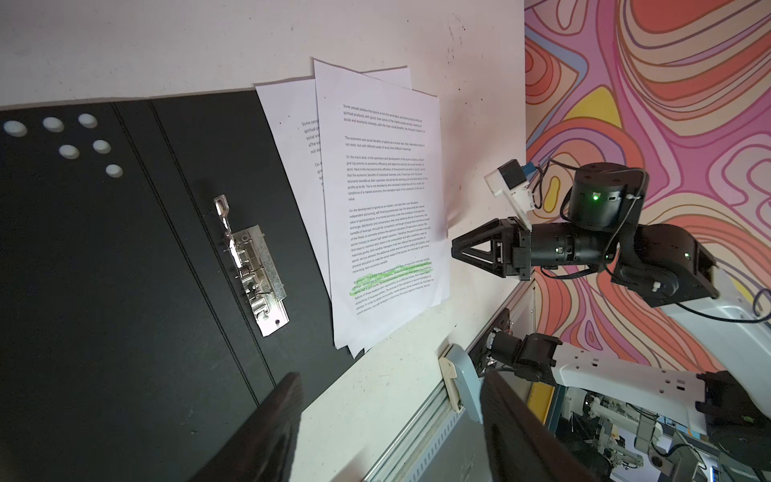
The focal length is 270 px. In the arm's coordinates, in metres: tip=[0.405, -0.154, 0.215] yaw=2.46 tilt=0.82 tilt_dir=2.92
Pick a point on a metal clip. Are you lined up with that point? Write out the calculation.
Metal clip: pixel (258, 275)
Spot straight below the gripper: (226, 276)
Error right in the image ≈ 0.024 m
Error up in the image ≈ -0.002 m
Image right, in the arm's axes = (cos(yaw), sin(yaw)) = (cos(2.46), sin(2.46)) = (-0.777, 0.630)
Image up, in the arm's axes = (-sin(yaw), cos(yaw)) = (-0.630, -0.777)
Move = error right × image right + error up × image up = 0.024 × (-0.777, 0.630) + (-0.002) × (-0.630, -0.777) = (-0.017, 0.017) m
New position = tip + move = (0.405, -0.154) + (-0.017, 0.017) = (0.388, -0.137) m
Length of the move = √((-0.017)² + 0.017²) = 0.024 m
Lined up (within 0.02 m)? 0.024 ≥ 0.02, so no
